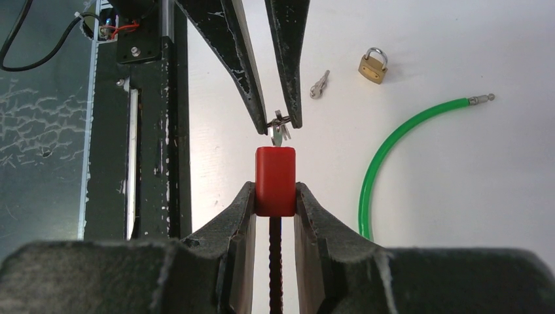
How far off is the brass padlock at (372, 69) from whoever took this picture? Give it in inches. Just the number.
14.6
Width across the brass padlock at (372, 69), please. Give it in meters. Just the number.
0.036
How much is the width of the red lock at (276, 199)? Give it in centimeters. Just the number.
1.7
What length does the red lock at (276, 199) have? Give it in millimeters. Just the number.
30
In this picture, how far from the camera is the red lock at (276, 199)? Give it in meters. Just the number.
0.121
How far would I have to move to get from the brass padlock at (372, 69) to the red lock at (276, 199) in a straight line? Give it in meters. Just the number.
0.310
